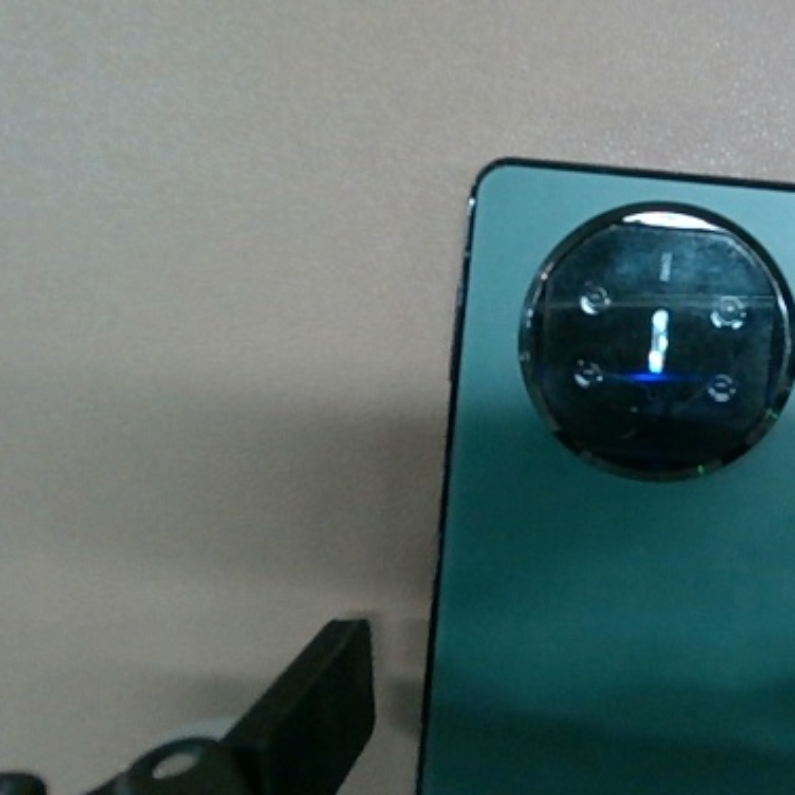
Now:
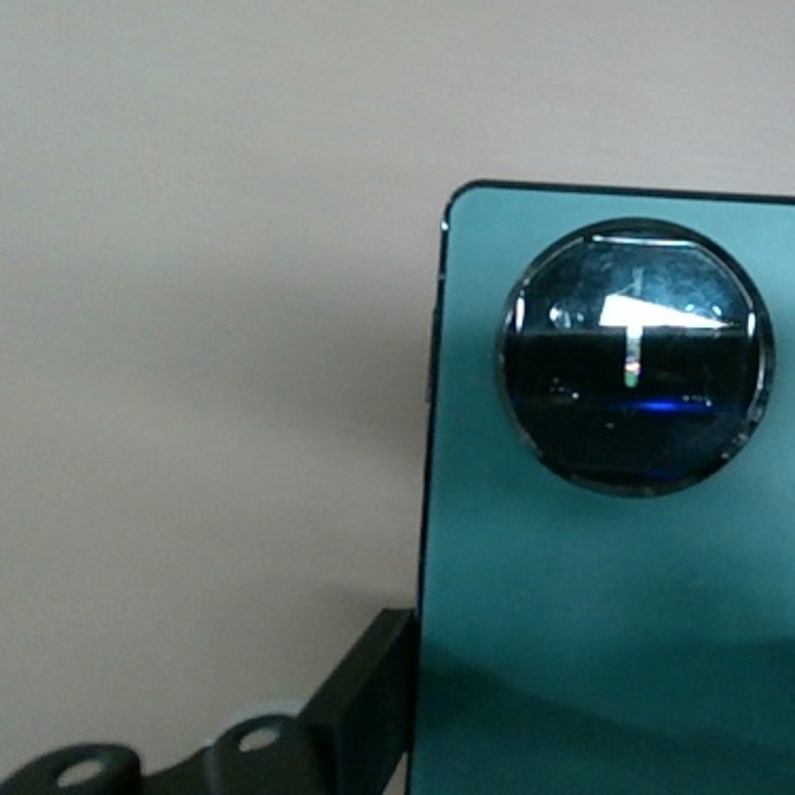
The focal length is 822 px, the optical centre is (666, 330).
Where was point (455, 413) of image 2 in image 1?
moved
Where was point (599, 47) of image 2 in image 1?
out of view
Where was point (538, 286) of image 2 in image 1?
moved
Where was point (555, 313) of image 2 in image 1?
moved
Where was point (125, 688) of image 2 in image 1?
out of view
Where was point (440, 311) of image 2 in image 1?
moved
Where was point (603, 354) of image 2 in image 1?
moved
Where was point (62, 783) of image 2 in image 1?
on the gripper
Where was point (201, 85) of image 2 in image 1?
out of view
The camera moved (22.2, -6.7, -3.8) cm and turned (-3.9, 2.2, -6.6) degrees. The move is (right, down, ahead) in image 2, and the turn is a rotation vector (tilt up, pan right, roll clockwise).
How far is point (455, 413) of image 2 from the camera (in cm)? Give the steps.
Match in image 1: it moved, so can't triangulate
Depth ≈ 13.8 cm
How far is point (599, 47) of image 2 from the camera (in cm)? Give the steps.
Match in image 1: out of view, so can't triangulate
Depth ≈ 19.0 cm
